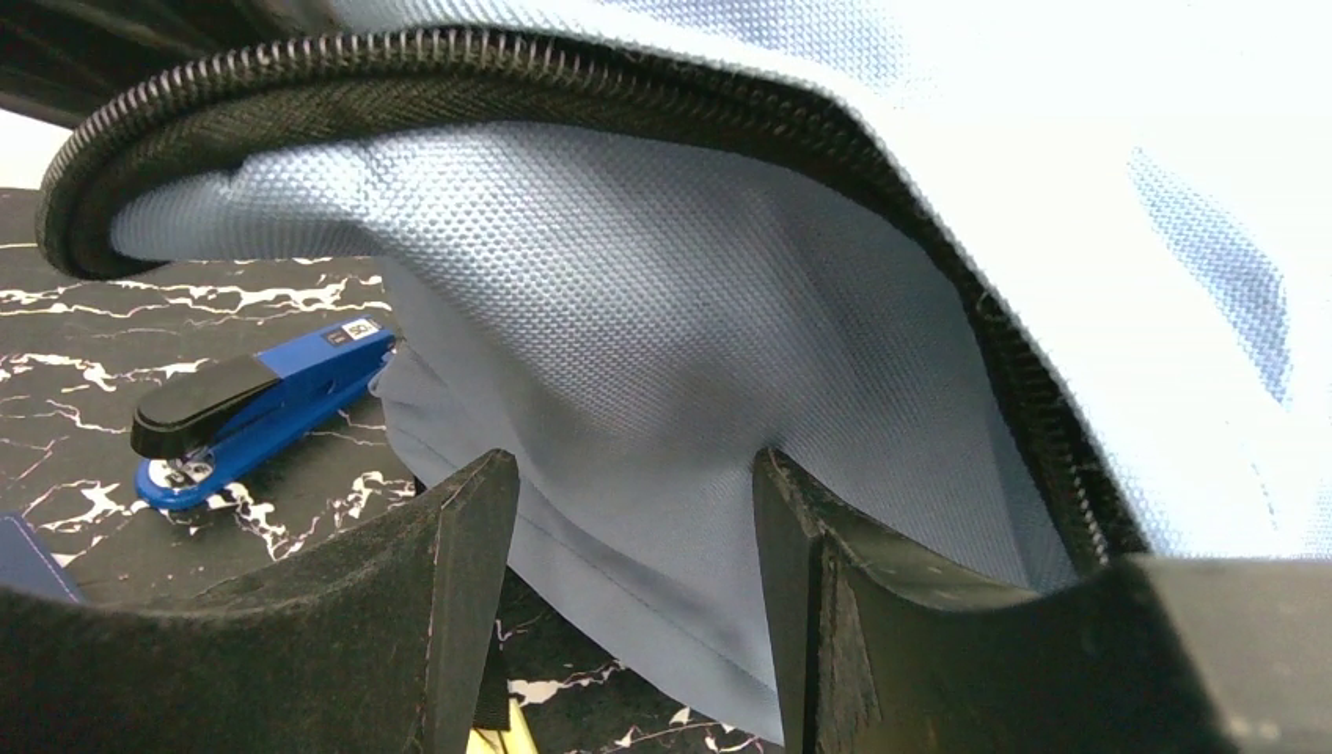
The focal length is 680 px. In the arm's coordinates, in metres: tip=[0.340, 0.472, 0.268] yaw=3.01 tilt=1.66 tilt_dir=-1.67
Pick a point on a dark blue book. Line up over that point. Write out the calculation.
Dark blue book: at (35, 574)
Spot straight below the gripper: (631, 464)
Error right in the picture ≈ -0.203 m
Error up in the picture ≈ 0.059 m (measured in the arm's xy plane; from this camera angle, the point appears below the landing spot)
Picture right, in the arm's axes = (cos(yaw), sin(yaw)) = (cos(3.01), sin(3.01)) = (-0.991, 0.131)
Picture up, in the arm's axes = (-sin(yaw), cos(yaw)) = (-0.131, -0.991)
Move = error right × picture right + error up × picture up = -0.203 × (-0.991, 0.131) + 0.059 × (-0.131, -0.991) = (0.193, -0.085) m
New position = tip + move = (0.340, 0.472) + (0.193, -0.085) = (0.533, 0.387) m
Distance to move = √(0.193² + (-0.085)²) = 0.211 m
Lined up before the move (within 0.02 m)? 0.211 ≥ 0.02, so no
